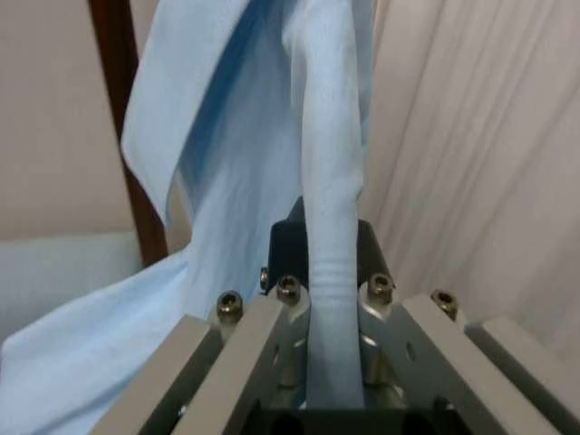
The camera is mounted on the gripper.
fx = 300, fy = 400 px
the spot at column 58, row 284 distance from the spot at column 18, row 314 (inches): 2
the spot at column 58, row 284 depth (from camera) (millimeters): 475
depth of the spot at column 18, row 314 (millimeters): 449
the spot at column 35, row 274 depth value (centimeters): 47
